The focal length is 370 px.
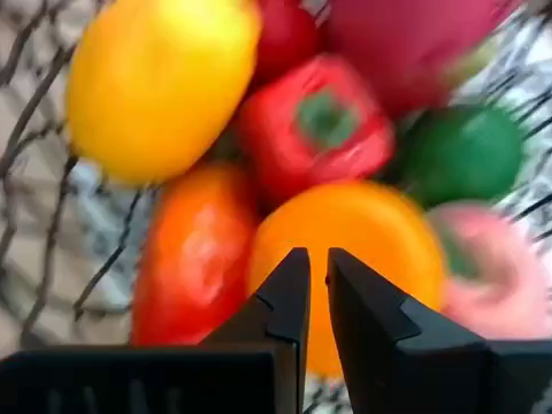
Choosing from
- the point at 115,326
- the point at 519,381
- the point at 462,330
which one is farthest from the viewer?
the point at 115,326

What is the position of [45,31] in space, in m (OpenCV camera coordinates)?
(-0.153, -0.117, 0.256)

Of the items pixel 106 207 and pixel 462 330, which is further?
pixel 106 207

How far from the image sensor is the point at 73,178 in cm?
24.5

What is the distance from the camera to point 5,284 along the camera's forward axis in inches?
9.10

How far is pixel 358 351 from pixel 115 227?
0.671ft

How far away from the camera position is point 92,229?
241mm

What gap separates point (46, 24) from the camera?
256mm

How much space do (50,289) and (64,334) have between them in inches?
1.13

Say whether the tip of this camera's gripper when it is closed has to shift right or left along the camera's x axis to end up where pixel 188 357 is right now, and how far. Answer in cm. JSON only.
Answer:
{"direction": "left", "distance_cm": 2.3}

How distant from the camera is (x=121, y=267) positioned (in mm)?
239

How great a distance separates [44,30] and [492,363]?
1.022 ft

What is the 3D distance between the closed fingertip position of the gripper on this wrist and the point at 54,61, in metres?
0.25

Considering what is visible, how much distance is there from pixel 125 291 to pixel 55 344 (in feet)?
0.17

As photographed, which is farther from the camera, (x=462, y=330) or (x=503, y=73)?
(x=503, y=73)

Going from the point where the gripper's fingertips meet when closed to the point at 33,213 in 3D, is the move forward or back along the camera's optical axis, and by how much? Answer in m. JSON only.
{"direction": "forward", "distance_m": 0.130}

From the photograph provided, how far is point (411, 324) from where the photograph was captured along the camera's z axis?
6.3 cm

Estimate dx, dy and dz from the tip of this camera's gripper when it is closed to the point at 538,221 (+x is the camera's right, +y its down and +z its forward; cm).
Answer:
(18.3, -0.8, 16.5)

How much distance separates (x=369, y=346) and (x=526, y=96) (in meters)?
0.30

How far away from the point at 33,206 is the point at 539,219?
1.156ft

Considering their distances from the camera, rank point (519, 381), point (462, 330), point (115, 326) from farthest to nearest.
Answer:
1. point (115, 326)
2. point (462, 330)
3. point (519, 381)

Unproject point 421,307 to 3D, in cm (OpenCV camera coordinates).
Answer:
(2.7, 1.9, 6.9)

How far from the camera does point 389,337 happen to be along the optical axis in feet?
0.20

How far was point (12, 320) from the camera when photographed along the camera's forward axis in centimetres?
22.9

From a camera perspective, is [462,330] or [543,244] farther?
[543,244]

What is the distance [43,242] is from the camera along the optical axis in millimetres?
237

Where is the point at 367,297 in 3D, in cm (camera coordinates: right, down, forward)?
(1.8, 1.8, 7.4)
